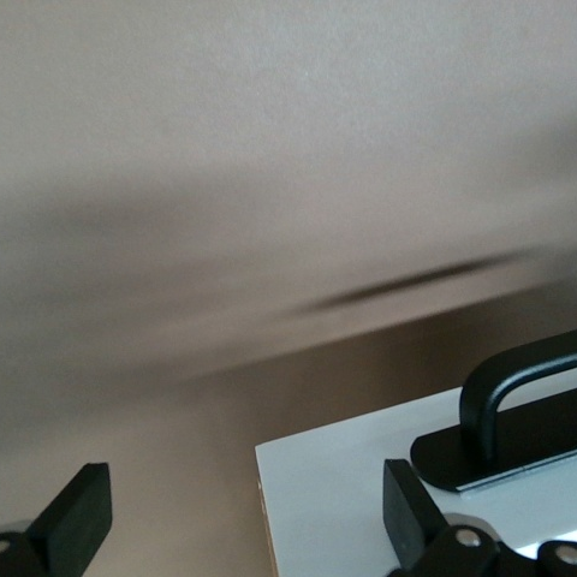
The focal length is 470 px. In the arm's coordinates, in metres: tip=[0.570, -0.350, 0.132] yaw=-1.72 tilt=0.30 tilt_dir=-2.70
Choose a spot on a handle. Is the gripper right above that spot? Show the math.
Handle: at (559, 354)
Spot straight below the gripper: (223, 320)
Gap right in the picture: about 0.114 m
Gap up in the picture: about 0.034 m (measured in the arm's xy plane; from this camera angle, the point appears below the landing spot)
Picture right, in the arm's axes = (cos(yaw), sin(yaw)) = (cos(-1.72), sin(-1.72)) = (-0.149, -0.989)
Picture up, in the arm's axes = (-sin(yaw), cos(yaw)) = (0.989, -0.149)
Move = gap right * picture right + gap up * picture up = 0.114 * (-0.149, -0.989) + 0.034 * (0.989, -0.149) = (0.017, -0.118) m
New position = tip + move = (0.570, -0.350) + (0.017, -0.118) = (0.587, -0.468) m
Distance to move = sqrt(0.017^2 + (-0.118)^2) = 0.119 m
Lined up (within 0.02 m)? 0.119 >= 0.02, so no
